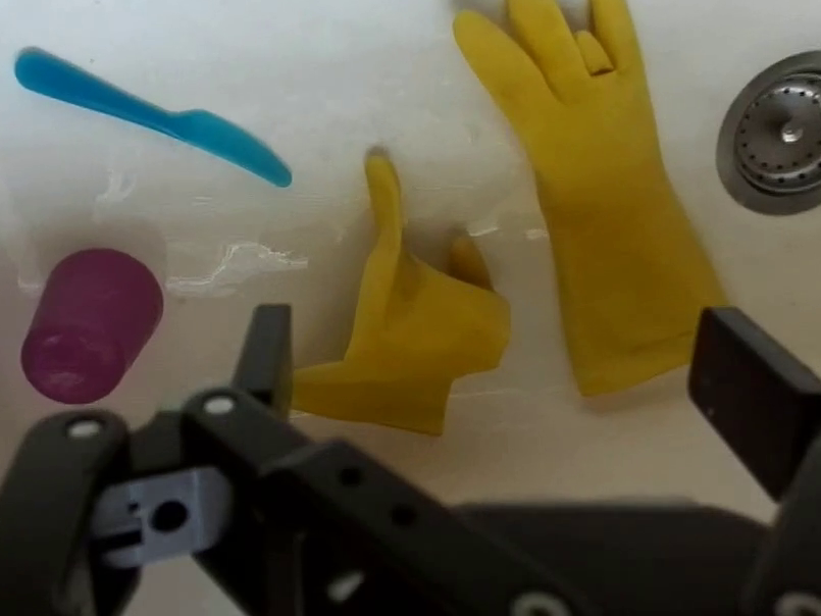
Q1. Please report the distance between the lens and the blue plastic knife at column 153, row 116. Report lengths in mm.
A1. 450 millimeters

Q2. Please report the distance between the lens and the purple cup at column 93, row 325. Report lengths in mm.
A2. 422 millimeters

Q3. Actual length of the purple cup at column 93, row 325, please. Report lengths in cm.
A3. 10.2 centimeters

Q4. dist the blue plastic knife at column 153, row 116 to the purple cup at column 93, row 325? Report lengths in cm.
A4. 12.9 centimeters

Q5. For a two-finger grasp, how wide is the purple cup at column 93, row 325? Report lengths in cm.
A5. 6.5 centimeters

